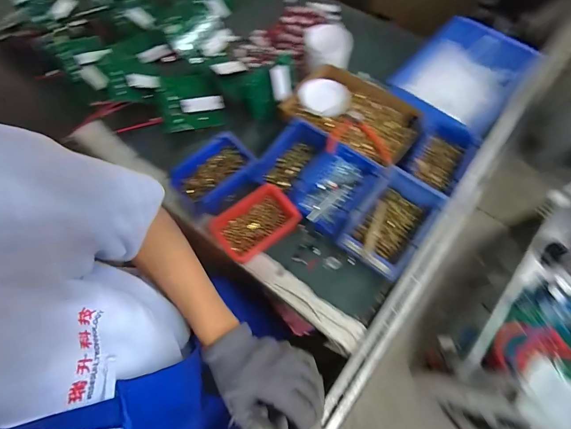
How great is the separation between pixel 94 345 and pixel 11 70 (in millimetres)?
1030

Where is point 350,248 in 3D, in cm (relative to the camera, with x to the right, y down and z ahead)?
(11.9, 6.3, 58.7)

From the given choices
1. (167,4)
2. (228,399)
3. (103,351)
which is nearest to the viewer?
(103,351)

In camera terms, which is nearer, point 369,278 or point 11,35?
point 369,278

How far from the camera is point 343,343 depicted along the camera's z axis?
0.563 m

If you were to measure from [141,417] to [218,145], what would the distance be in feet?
1.707

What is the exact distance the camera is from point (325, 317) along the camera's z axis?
57.0 centimetres

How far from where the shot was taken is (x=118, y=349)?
225 millimetres

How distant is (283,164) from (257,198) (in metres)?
0.104

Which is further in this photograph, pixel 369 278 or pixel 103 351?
pixel 369 278

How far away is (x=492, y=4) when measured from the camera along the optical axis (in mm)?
1230

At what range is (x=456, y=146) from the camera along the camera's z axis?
0.659 metres

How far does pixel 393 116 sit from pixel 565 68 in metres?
0.505

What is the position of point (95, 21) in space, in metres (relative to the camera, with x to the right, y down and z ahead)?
(-0.558, -0.568, 0.923)

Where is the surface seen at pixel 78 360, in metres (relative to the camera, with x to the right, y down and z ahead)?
(-0.127, 0.089, 0.193)

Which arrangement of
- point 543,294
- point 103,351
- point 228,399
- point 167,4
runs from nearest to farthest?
point 103,351 < point 228,399 < point 543,294 < point 167,4

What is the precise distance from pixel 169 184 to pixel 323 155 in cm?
32.4

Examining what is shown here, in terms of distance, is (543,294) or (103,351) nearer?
(103,351)

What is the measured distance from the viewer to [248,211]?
644 mm

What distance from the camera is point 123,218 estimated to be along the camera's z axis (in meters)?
0.316

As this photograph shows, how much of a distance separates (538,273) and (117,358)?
1.667 feet

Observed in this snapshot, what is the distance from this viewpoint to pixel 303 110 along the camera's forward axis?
2.363 ft

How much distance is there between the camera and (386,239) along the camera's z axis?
61.1cm
